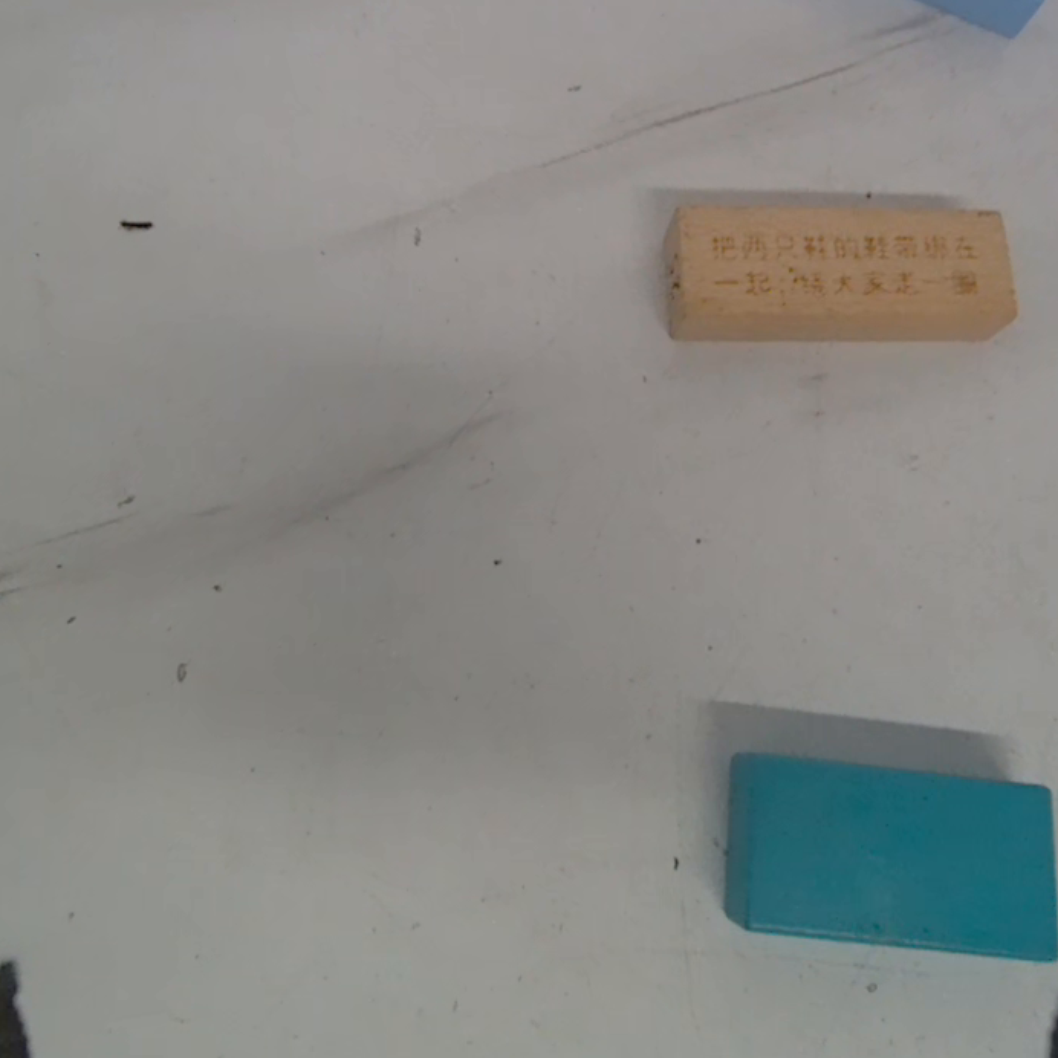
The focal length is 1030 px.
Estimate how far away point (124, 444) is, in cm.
20.7
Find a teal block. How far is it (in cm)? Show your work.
Location: (892, 861)
Edges: (726, 840), (1055, 874)
Span in pixels = √((1055 - 726)² + (874 - 840)²) = 331 px
True span ≈ 6.2 cm
Depth = focal length × true span / span in pixels = 1030 × 6.2 / 331 = 19.3 cm
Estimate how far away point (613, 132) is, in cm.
23.7
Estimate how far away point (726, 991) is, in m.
0.193
